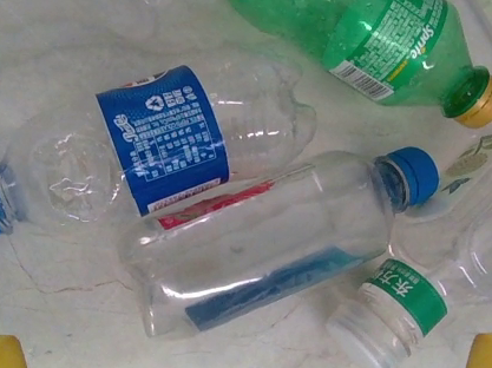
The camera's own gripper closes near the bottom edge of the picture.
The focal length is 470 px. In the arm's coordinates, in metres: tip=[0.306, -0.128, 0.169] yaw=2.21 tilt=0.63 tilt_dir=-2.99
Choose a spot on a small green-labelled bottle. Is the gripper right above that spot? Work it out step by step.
Small green-labelled bottle: at (460, 225)
Spot straight below the gripper: (165, 296)
Gap right in the picture ≈ 0.146 m
Gap up in the picture ≈ 0.027 m
Picture right, in the arm's axes = (cos(yaw), sin(yaw)) = (cos(2.21), sin(2.21)) = (-0.597, 0.803)
Picture up, in the arm's axes = (-sin(yaw), cos(yaw)) = (-0.803, -0.597)
Move = gap right × picture right + gap up × picture up = 0.146 × (-0.597, 0.803) + 0.027 × (-0.803, -0.597) = (-0.109, 0.101) m
Target = tip + move = (0.306, -0.128) + (-0.109, 0.101) = (0.197, -0.027) m
Length of the move = √((-0.109)² + 0.101²) = 0.149 m
Lined up (within 0.02 m)? 0.149 ≥ 0.02, so no
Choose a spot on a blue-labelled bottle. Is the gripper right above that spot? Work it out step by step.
Blue-labelled bottle: at (136, 143)
Spot straight below the gripper: (165, 296)
Gap right in the picture ≈ -0.014 m
Gap up in the picture ≈ 0.059 m
Picture right, in the arm's axes = (cos(yaw), sin(yaw)) = (cos(2.21), sin(2.21)) = (-0.597, 0.803)
Picture up, in the arm's axes = (-sin(yaw), cos(yaw)) = (-0.803, -0.597)
Move = gap right × picture right + gap up × picture up = -0.014 × (-0.597, 0.803) + 0.059 × (-0.803, -0.597) = (-0.039, -0.046) m
Target = tip + move = (0.306, -0.128) + (-0.039, -0.046) = (0.267, -0.174) m
Length of the move = √((-0.039)² + (-0.046)²) = 0.060 m
Lined up (within 0.02 m)? 0.060 ≥ 0.02, so no
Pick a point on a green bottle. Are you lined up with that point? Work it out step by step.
Green bottle: at (367, 7)
Spot straight below the gripper: (165, 296)
Gap right in the picture ≈ 0.089 m
Gap up in the picture ≈ 0.127 m
Picture right, in the arm's axes = (cos(yaw), sin(yaw)) = (cos(2.21), sin(2.21)) = (-0.597, 0.803)
Picture up, in the arm's axes = (-sin(yaw), cos(yaw)) = (-0.803, -0.597)
Move = gap right × picture right + gap up × picture up = 0.089 × (-0.597, 0.803) + 0.127 × (-0.803, -0.597) = (-0.155, -0.004) m
Target = tip + move = (0.306, -0.128) + (-0.155, -0.004) = (0.151, -0.132) m
Length of the move = √((-0.155)² + (-0.004)²) = 0.155 m
Lined up (within 0.02 m)? 0.155 ≥ 0.02, so no
